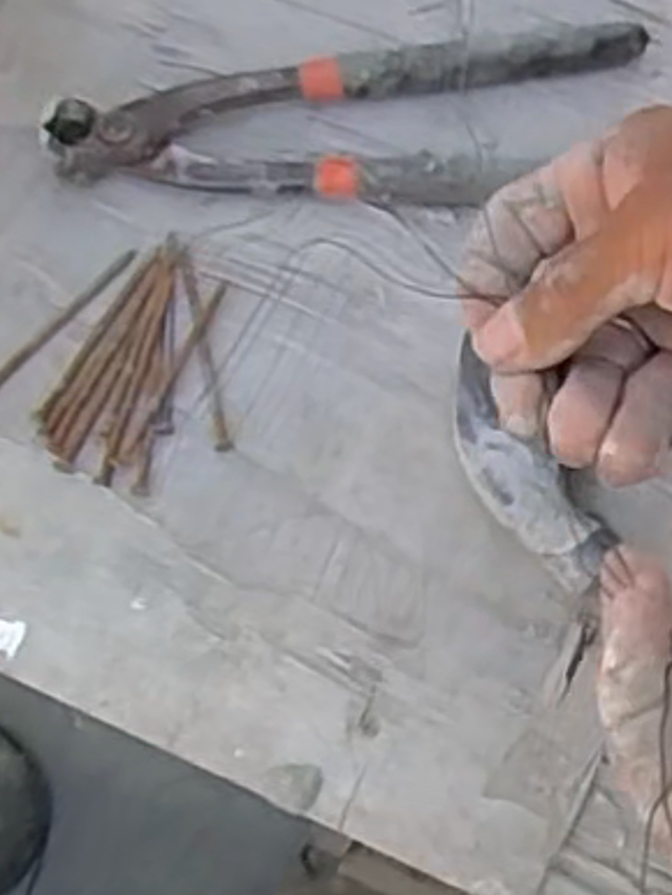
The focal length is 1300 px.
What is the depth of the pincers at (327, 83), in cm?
47.6
